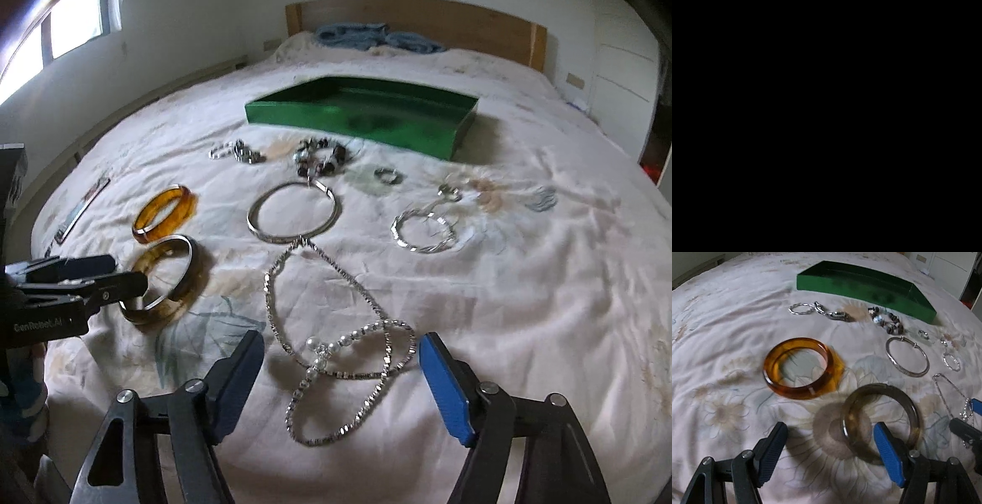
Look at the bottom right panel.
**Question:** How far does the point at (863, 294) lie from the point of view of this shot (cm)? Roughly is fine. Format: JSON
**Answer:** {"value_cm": 25}

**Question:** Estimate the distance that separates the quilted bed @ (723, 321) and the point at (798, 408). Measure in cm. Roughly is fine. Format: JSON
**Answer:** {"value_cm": 21}

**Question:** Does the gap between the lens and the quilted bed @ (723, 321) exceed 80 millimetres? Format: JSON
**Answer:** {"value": true}

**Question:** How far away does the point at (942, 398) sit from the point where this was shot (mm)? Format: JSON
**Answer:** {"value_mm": 141}

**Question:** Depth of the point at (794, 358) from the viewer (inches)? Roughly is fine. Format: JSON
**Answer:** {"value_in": 7}

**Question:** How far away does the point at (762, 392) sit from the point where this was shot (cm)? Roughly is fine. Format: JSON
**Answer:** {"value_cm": 14}

